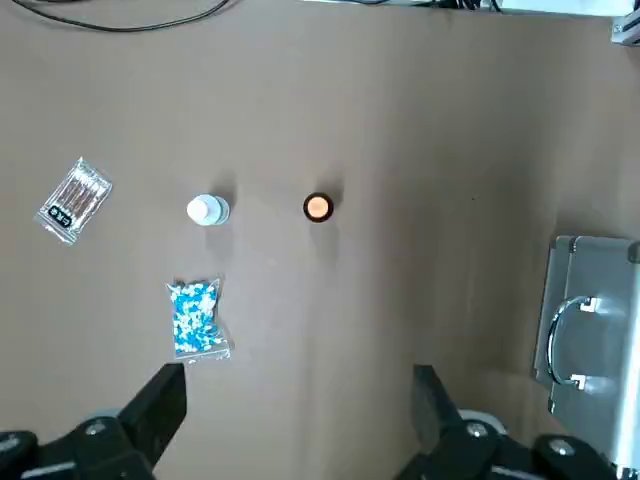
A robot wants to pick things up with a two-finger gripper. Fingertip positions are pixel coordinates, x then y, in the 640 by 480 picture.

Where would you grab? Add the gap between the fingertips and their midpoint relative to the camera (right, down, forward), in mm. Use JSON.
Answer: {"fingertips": [[195, 193], [213, 227]], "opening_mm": 57, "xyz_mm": [-173, -51, 570]}

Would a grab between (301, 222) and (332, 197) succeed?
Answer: Yes

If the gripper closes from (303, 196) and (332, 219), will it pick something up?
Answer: Yes

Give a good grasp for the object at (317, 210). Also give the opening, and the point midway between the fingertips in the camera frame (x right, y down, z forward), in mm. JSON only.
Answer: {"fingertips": [[302, 223], [329, 194]], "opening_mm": 57, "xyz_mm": [-8, -54, 574]}

